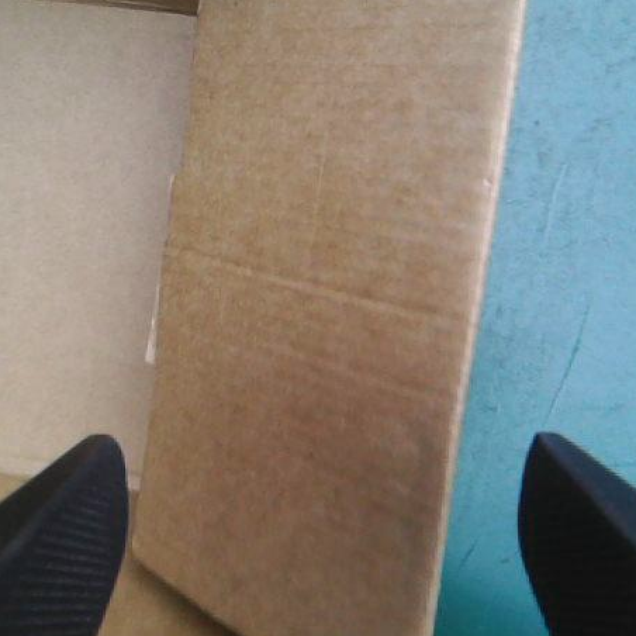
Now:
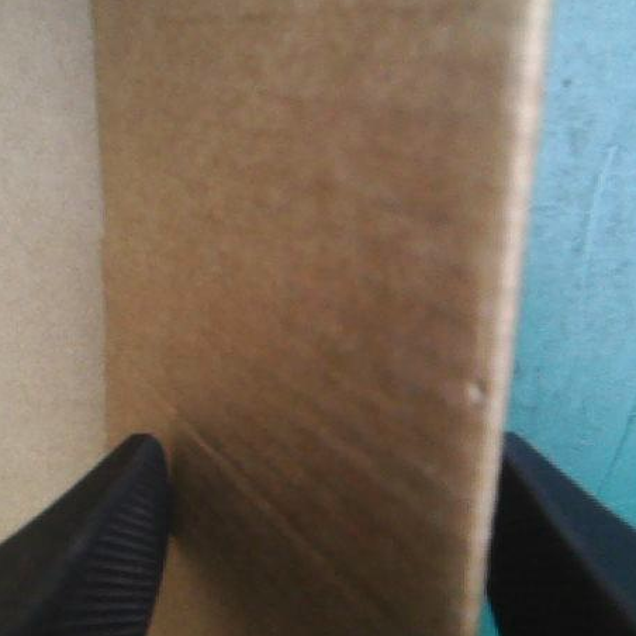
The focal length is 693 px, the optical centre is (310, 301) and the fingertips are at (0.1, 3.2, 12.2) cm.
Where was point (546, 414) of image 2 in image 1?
[518, 343]
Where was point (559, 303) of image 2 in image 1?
[528, 265]
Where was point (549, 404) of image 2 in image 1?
[520, 336]
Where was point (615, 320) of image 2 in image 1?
[565, 279]
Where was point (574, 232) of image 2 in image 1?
[540, 218]
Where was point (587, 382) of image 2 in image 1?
[546, 321]
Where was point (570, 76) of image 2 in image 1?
[539, 119]
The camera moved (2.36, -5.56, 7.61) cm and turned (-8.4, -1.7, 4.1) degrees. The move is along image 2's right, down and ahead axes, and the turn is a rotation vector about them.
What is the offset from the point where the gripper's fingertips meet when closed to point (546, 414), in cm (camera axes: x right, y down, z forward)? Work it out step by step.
In image 1: (518, 343)
Lens distortion: small
Corrected for the turn = (518, 343) rotated by (8.4, 1.7, -4.1) degrees = (540, 225)
Disparity in y = 225 − 414 = -189 px
Pixels from centre = 225 − 301 = -76 px
Depth = (focal length × move down − pixels from centre × move ahead) / disparity = (693 × (-5.56) − (-76) × 7.61) / (-189) = (-3853.08 − (-578.36)) / (-189) = -3274.72 / (-189) = 17.3 cm
Right of the camera = (x − centre x) × depth / focal length = (546 − 310) × 17.3 / 693 = 5.9 cm
Down from the camera = (y − centre y) × depth / focal length = (414 − 301) × 17.3 / 693 = 2.8 cm
From the fingertips = (right, down, depth) − fingertips = (5.9, 2.8, 17.3) − (0.1, 3.2, 12.2) = (5.8, -0.4, 5.1) cm
Would the fingertips close on that exact spot? no
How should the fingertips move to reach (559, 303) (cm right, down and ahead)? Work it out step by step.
In image 1: (528, 265)
Lens distortion: small
Corrected for the turn = (528, 265) rotated by (8.4, 1.7, -4.1) degrees = (549, 144)
Disparity in y = 144 − 303 = -159 px
Pixels from centre = 144 − 301 = -157 px
Depth = (focal length × move down − pixels from centre × move ahead) / disparity = (693 × (-5.56) − (-157) × 7.61) / (-159) = (-3853.08 − (-1194.77)) / (-159) = -2658.31 / (-159) = 16.7 cm
Right of the camera = (x − centre x) × depth / focal length = (559 − 310) × 16.7 / 693 = 6.0 cm
Down from the camera = (y − centre y) × depth / focal length = (303 − 301) × 16.7 / 693 = 0.0 cm
From the fingertips = (right, down, depth) − fingertips = (6.0, 0.0, 16.7) − (0.1, 3.2, 12.2) = (5.9, -3.2, 4.5) cm
Would the fingertips close on that exact spot? no
